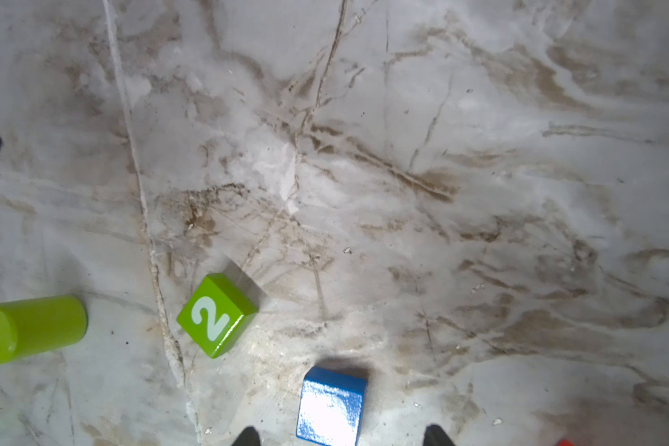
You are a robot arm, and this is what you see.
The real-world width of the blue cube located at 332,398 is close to 30 mm.
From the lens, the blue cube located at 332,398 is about 146 mm away.
